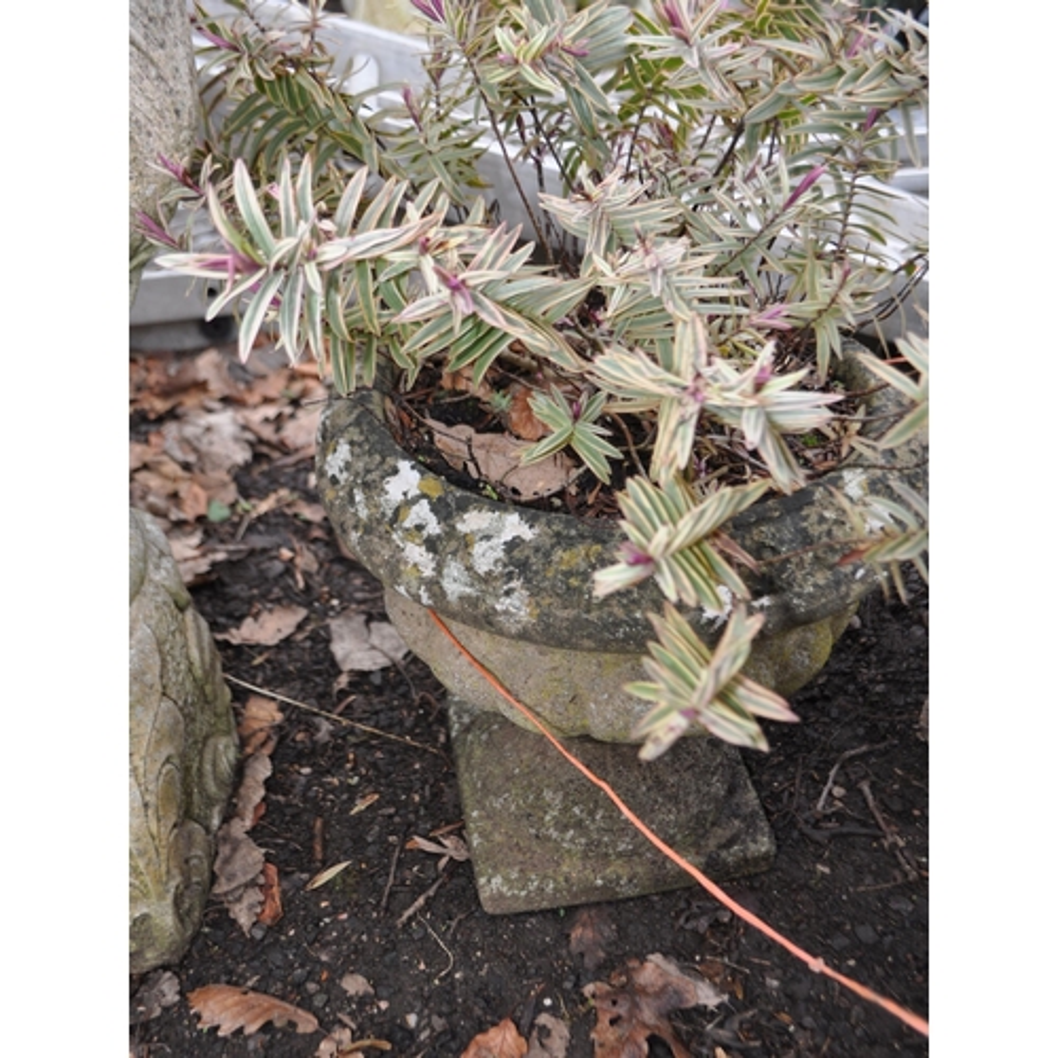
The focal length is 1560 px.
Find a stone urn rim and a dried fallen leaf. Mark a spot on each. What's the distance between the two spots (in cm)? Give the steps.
Stone urn rim: pixel (566, 546), depth: about 90.9 cm
Dried fallen leaf: pixel (242, 849), depth: about 114.4 cm
Offset in the image plane: about 32.4 cm
Depth offset = 114.4 - 90.9 = 23.5 cm
Total distance = sqrt(offset in the image plane^2 + depth offset^2) = sqrt(32.4^2 + 23.5^2) = 40.0 cm
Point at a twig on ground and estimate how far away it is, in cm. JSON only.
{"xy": [333, 716], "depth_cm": 127.1}
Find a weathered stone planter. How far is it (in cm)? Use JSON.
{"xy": [580, 661], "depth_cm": 96.8}
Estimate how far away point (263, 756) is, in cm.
122.0
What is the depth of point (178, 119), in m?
1.043
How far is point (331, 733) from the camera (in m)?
1.256
